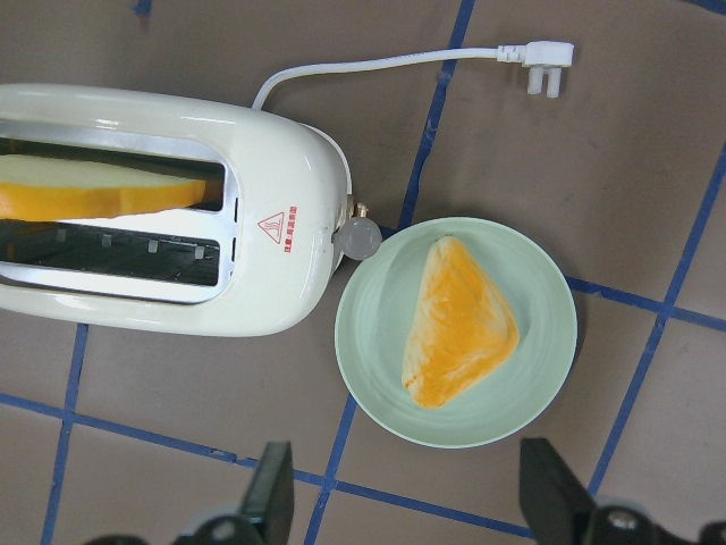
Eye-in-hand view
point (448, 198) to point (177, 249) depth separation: 9.6 cm
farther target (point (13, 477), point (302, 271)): point (13, 477)
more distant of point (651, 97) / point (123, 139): point (651, 97)
